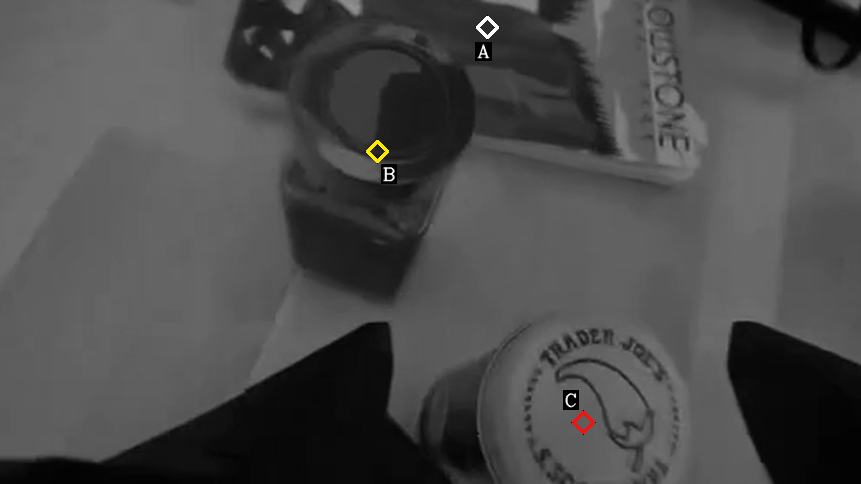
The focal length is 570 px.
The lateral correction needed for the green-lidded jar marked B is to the left.
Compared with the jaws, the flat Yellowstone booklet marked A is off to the left.
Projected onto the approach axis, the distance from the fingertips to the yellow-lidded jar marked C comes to 0.006 m.
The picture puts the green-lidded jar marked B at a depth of 0.131 m.
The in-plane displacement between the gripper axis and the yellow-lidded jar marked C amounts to 0.005 m right and 0.022 m down.
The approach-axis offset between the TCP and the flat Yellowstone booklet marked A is 0.198 m.
